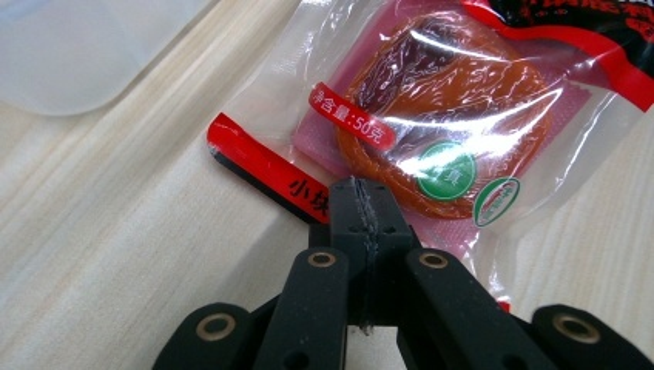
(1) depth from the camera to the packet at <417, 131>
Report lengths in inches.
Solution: 3.7
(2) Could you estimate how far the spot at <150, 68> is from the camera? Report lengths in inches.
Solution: 5.0
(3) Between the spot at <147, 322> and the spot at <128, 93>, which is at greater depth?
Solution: spot at <128, 93>
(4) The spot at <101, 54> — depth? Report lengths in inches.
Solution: 3.8
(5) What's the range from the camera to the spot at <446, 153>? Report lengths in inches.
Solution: 3.6
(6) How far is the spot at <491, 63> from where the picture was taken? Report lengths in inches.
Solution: 3.7
